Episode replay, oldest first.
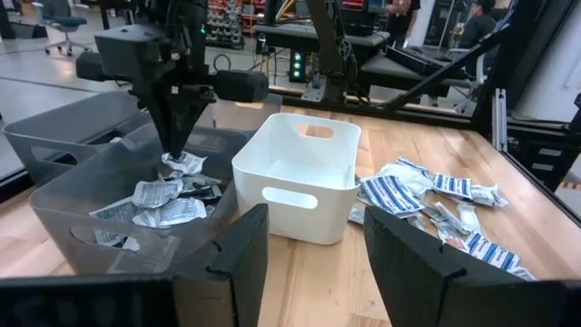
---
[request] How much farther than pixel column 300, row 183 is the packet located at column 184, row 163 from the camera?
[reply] 6.9 centimetres
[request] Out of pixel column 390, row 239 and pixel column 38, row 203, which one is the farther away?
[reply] Pixel column 38, row 203
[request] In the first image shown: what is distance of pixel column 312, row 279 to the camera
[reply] 29.3 centimetres
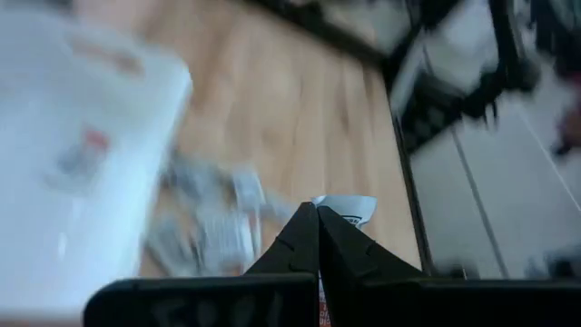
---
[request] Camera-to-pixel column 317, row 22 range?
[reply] 53.6 centimetres
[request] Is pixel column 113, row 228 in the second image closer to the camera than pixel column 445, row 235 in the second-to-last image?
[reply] Yes
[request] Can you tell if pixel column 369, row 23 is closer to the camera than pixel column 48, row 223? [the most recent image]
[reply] No
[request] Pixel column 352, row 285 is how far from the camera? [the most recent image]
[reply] 6.4 centimetres
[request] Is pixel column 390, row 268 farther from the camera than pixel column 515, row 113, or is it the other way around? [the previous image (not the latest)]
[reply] Pixel column 515, row 113
